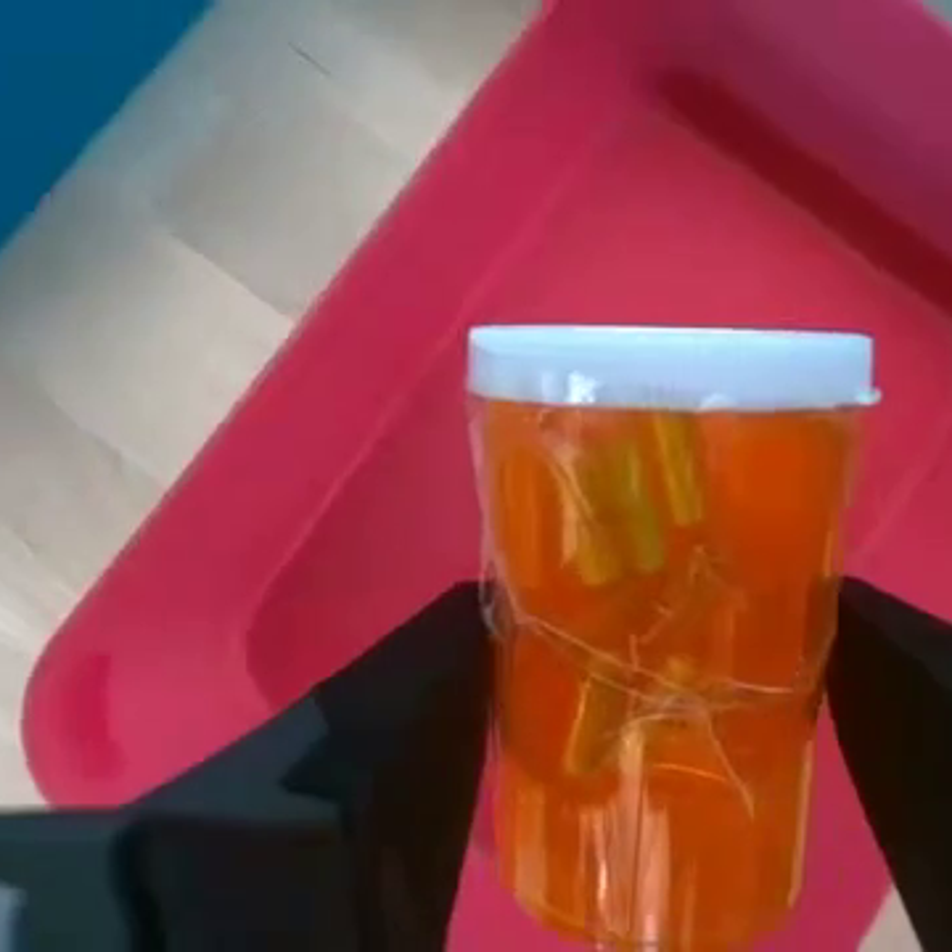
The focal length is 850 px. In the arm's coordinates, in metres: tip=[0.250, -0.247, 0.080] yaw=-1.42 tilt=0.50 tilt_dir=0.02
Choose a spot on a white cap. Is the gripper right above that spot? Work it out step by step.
White cap: at (670, 368)
Where the gripper would land: (667, 617)
Error right in the image ≈ -0.006 m
Error up in the image ≈ 0.023 m
Image right, in the arm's axes = (cos(yaw), sin(yaw)) = (cos(-1.42), sin(-1.42)) = (0.150, -0.989)
Image up, in the arm's axes = (-sin(yaw), cos(yaw)) = (0.989, 0.150)
Move = error right × image right + error up × image up = -0.006 × (0.150, -0.989) + 0.023 × (0.989, 0.150) = (0.022, 0.009) m
New position = tip + move = (0.250, -0.247) + (0.022, 0.009) = (0.272, -0.238) m
Distance to move = √(0.022² + 0.009²) = 0.024 m
Lined up (within 0.02 m)? 0.024 ≥ 0.02, so no
